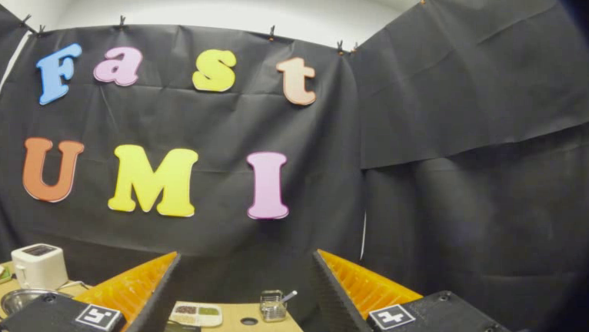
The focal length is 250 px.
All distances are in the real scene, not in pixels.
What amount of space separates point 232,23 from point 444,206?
54.72 inches

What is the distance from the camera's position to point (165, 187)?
2.884 ft

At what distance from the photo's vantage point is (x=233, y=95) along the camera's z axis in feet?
3.381

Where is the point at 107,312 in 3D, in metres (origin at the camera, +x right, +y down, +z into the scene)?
(-0.067, 0.066, 0.057)

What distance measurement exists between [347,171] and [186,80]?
856 mm

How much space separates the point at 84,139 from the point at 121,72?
1.264 feet

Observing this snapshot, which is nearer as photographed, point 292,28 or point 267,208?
point 267,208

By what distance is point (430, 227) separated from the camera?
72.2cm

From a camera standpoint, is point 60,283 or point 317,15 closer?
point 60,283

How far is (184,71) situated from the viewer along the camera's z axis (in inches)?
37.97

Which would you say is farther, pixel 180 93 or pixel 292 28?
pixel 292 28

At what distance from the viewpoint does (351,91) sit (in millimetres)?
1202

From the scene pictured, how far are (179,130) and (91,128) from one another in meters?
0.405

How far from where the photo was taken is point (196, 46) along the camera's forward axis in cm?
100.1

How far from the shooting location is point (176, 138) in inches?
36.27

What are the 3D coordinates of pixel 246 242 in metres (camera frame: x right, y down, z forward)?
(-0.183, 0.350, 0.937)

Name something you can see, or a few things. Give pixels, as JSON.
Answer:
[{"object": "pot", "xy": [21, 299]}]

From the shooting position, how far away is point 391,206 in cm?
91.9
